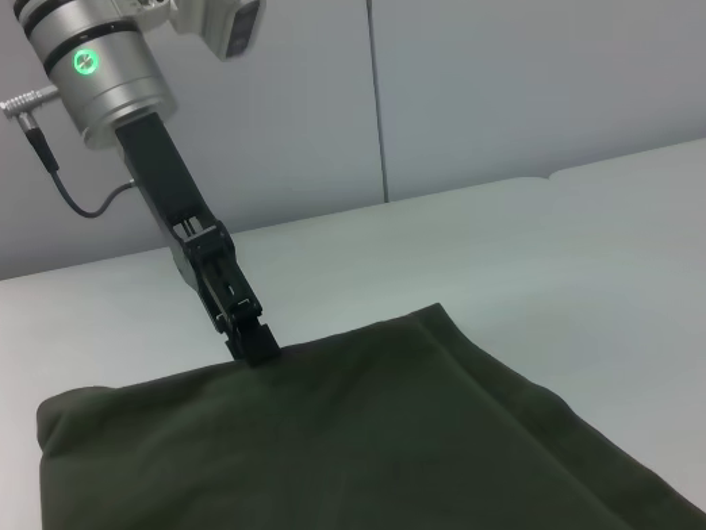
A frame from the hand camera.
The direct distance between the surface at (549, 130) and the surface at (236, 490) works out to 59cm.
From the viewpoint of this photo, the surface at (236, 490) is 39cm away.
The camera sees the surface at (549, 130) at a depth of 86cm.
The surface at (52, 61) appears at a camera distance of 43cm.
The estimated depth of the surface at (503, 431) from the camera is 41cm.
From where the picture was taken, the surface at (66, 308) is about 64cm away.
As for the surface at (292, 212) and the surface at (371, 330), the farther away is the surface at (292, 212).
